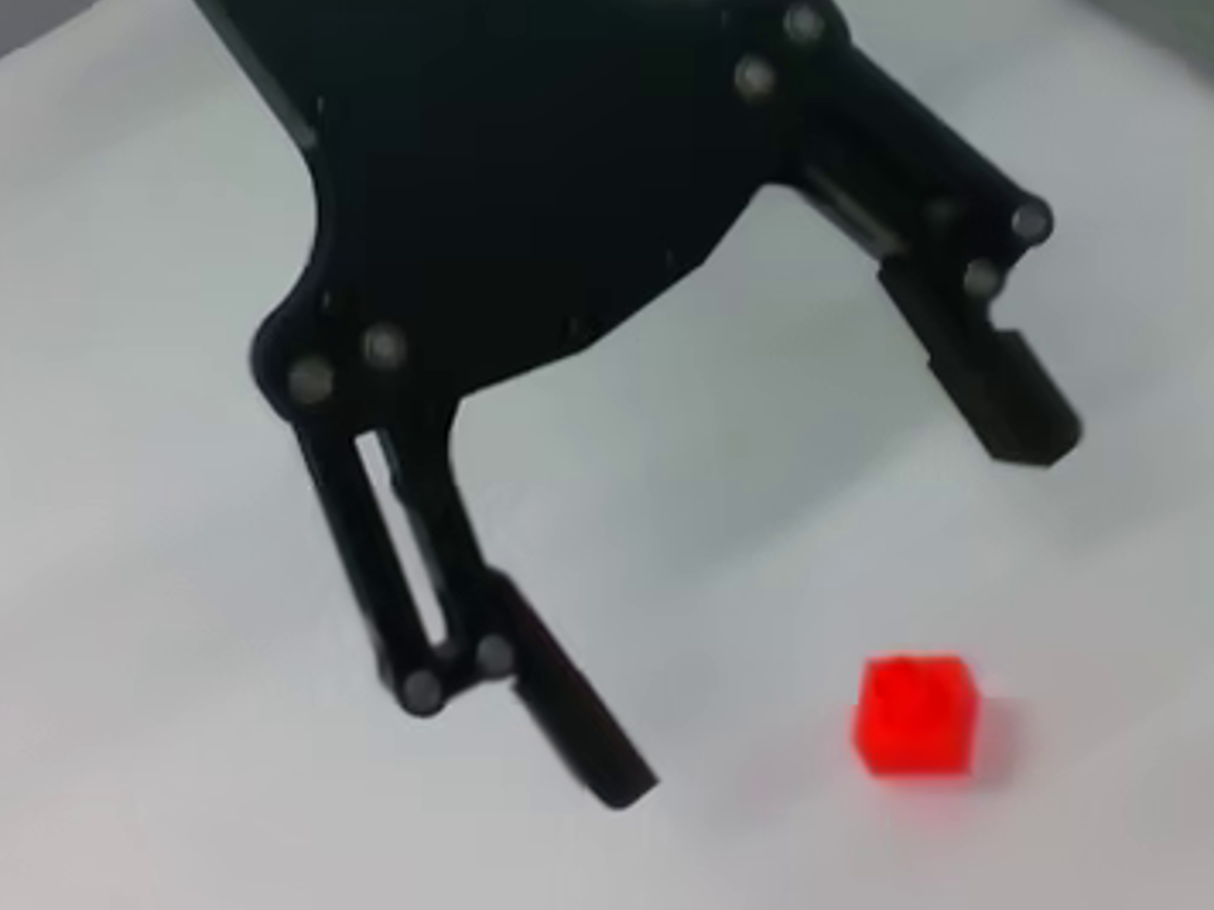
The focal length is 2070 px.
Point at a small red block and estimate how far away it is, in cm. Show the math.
Pixel: (918, 709)
Edge pixels: (856, 716), (979, 716)
Span in pixels = 979 − 856 = 123 px
Real span ≈ 1.9 cm
Depth = focal length × real span ÷ span in pixels = 2070 × 1.9 ÷ 123 = 32.0 cm
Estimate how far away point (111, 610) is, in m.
0.44
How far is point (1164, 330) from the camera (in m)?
0.37
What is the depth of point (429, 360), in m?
0.26
